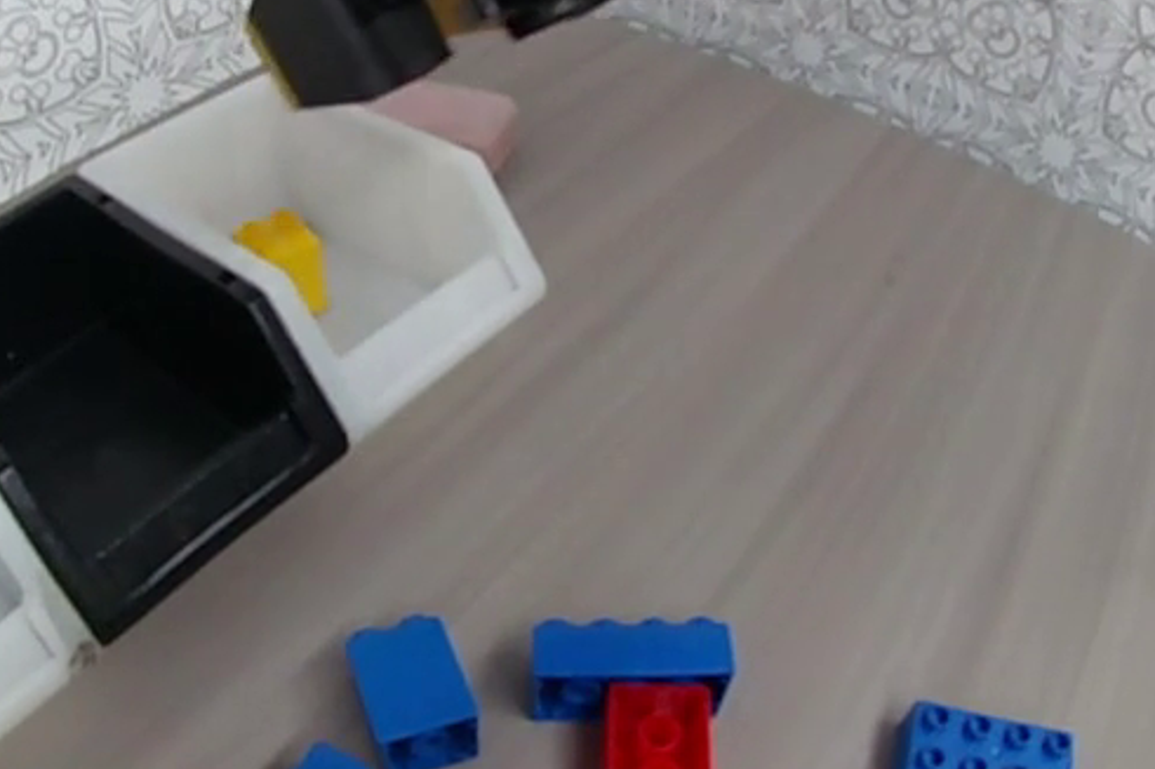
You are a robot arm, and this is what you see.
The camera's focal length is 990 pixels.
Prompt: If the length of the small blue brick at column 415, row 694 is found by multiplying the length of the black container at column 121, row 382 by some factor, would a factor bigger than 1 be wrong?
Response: yes

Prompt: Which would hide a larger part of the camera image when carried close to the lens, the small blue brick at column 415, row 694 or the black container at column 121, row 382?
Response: the black container

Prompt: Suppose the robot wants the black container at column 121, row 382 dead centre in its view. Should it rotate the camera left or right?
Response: left

